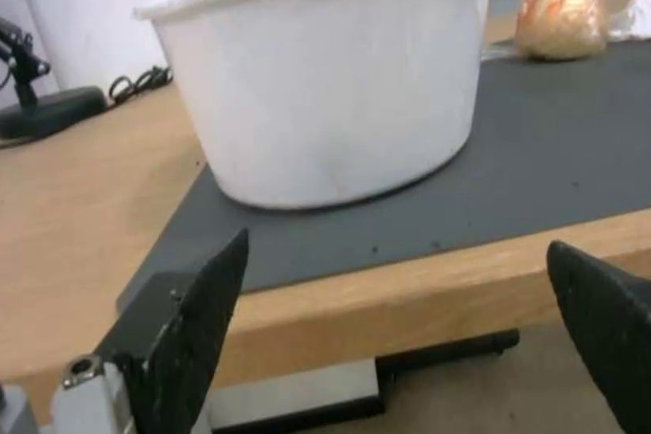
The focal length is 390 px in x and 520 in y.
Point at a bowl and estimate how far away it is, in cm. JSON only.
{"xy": [319, 85], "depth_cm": 18.5}
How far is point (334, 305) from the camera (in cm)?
17.4
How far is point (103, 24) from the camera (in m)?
0.693
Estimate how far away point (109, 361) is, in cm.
7.8
